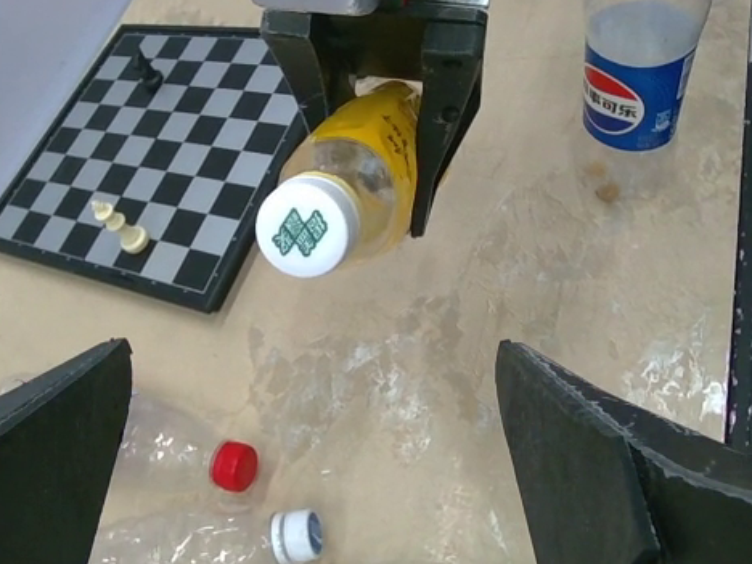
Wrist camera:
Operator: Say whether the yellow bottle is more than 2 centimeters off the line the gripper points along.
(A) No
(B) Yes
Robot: A
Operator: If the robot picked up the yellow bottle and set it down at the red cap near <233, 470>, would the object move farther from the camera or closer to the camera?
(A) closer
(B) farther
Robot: B
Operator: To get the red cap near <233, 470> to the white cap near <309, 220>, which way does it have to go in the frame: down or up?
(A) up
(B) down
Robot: A
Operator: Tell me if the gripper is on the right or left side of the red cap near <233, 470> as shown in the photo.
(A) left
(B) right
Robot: B
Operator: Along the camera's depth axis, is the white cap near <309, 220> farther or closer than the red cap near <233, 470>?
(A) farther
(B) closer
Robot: B
